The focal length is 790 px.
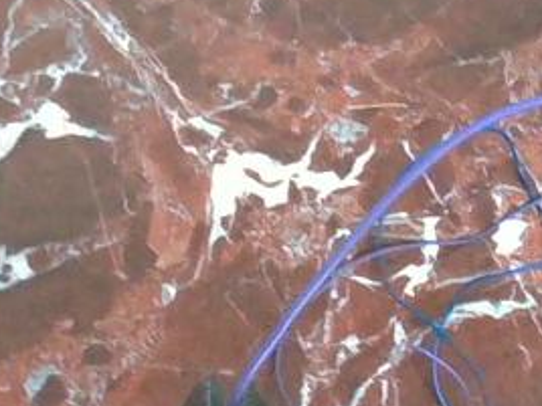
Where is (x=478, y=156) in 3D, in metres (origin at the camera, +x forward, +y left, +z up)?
(0.405, -0.103, 0.022)

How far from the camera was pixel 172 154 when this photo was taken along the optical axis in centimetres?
39.2

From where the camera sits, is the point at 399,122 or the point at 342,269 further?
the point at 399,122

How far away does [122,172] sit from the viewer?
0.39m

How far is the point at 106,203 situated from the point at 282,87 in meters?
0.11

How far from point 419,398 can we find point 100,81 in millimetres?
220

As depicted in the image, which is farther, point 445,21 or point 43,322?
point 445,21

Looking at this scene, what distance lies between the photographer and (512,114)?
0.42 metres

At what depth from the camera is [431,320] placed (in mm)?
368

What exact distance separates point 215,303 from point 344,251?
66 millimetres

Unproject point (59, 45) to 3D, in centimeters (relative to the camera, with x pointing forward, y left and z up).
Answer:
(41.1, 10.9, 8.0)

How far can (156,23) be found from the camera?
16.58 inches

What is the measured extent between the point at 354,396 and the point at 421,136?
5.40 inches

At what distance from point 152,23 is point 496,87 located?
18.0 centimetres

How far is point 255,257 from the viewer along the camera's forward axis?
37.4 centimetres

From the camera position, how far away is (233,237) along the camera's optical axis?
37.7cm

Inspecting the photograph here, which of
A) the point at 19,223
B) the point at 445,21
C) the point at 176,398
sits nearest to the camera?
the point at 176,398

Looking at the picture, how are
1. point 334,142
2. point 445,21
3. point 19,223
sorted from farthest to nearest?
point 445,21, point 334,142, point 19,223

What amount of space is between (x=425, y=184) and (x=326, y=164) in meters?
0.05

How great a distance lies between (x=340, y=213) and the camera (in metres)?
0.39

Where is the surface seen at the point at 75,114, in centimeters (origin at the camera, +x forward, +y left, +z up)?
(39.6, 9.7, 4.4)

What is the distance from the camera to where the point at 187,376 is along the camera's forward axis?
13.72 inches

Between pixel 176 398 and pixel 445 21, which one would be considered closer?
pixel 176 398
